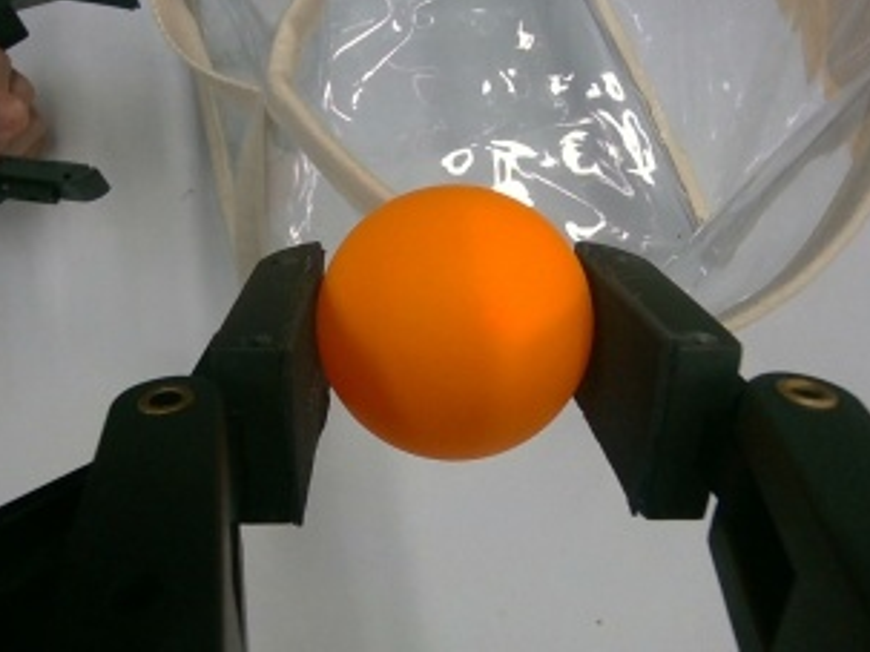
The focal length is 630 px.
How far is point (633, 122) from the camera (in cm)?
34.9
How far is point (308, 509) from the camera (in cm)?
31.0
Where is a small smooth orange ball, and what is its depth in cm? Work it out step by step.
Position in the image: (452, 308)
Edges: (455, 188), (455, 458)
Size in pixels = 458 - 188 = 270 px
Real size ~ 4.1 cm
Depth = focal length * real size / size in pixels = 630 * 4.1 / 270 = 9.6 cm
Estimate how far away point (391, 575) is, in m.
0.300
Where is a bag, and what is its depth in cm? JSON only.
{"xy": [681, 99], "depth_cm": 34.8}
